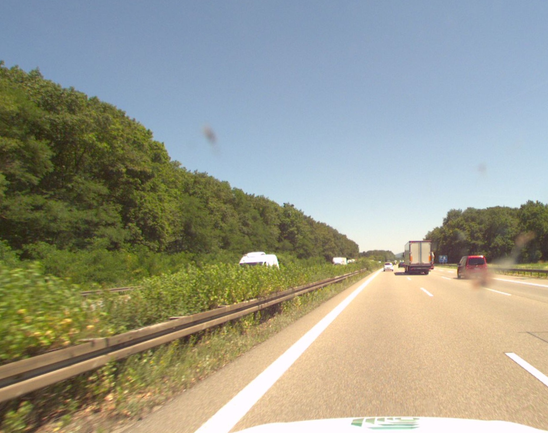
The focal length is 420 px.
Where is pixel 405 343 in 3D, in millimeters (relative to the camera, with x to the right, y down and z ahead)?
(2406, 2296, 7225)

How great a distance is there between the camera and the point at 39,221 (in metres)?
44.8

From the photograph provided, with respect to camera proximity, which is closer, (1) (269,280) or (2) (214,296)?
(2) (214,296)

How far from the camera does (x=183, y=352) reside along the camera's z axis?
6.92 metres

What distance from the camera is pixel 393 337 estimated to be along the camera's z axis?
25.9 ft

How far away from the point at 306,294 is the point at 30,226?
36778 millimetres

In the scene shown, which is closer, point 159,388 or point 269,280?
point 159,388

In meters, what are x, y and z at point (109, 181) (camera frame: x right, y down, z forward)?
(-19.10, -3.87, 59.32)

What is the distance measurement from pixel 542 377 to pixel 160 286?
7002mm

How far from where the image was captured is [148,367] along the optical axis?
5.71m

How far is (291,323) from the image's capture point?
10.7 meters

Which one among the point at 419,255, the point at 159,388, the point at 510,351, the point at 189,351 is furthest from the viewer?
the point at 419,255

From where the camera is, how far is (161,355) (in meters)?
5.95

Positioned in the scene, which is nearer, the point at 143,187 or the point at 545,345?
the point at 545,345

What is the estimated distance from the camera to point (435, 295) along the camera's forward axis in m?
17.4

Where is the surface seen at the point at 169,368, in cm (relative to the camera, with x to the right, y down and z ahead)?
(-135, 207, 610)

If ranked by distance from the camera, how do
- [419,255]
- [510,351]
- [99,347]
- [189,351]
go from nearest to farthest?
[99,347]
[510,351]
[189,351]
[419,255]

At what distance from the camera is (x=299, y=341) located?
804 centimetres

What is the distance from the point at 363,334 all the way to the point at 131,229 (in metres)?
50.7

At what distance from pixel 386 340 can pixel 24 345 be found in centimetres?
558

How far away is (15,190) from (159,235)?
14172mm

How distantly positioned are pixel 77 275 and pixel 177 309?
1338 inches

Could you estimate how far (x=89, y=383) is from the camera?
16.6 feet
